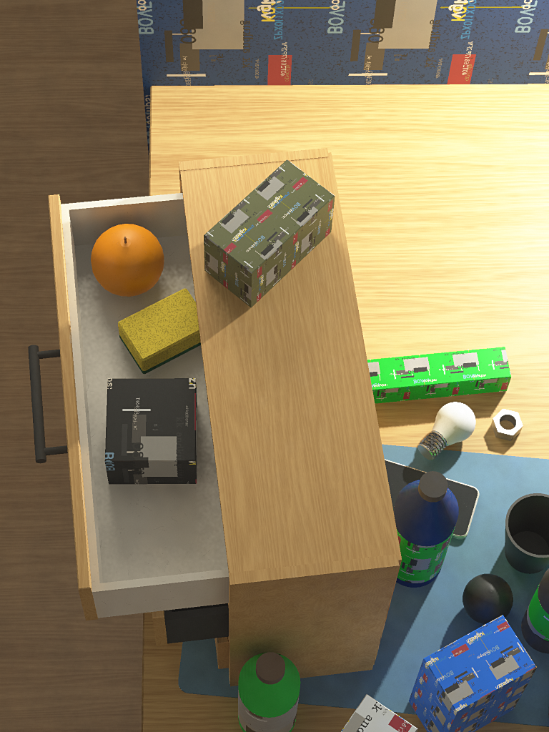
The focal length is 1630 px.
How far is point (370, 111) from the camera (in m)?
2.206
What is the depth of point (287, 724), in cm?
175.9
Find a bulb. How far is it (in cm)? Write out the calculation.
Position in the image: (448, 429)
Edge pixels: (422, 454), (469, 408)
Apparent span = sqrt((469 - 422)^2 + (454 - 408)^2) = 66 px
Real span: about 7.9 cm
Distance = focal length * real span / apparent span = 1630 * 7.9 / 66 = 195.1 cm
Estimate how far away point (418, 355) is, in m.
1.992
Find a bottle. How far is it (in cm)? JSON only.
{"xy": [424, 527], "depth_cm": 174.7}
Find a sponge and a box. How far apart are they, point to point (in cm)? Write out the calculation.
Sponge: at (161, 331), depth: about 174.1 cm
Box: at (268, 233), depth: about 163.3 cm
Difference across the image: about 14.9 cm
Depth difference = 174.1 - 163.3 = 10.8 cm
Distance = sqrt(difference across the image^2 + depth difference^2) = sqrt(14.9^2 + 10.8^2) = 18.4 cm
